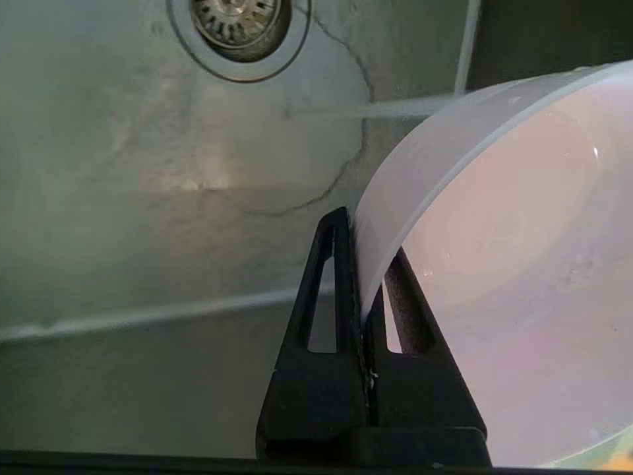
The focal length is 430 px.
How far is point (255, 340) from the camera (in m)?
0.389
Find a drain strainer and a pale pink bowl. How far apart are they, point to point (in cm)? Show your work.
Drain strainer: at (241, 23), depth ≈ 35.1 cm
Pale pink bowl: at (551, 264), depth ≈ 18.4 cm
Offset in the image plane ≈ 24.9 cm
Depth offset = 35.1 - 18.4 = 16.7 cm
Total distance = √(offset in the image plane² + depth offset²) = √(24.9² + 16.7²) = 30.0 cm
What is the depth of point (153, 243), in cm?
38.2
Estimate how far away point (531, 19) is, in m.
0.397
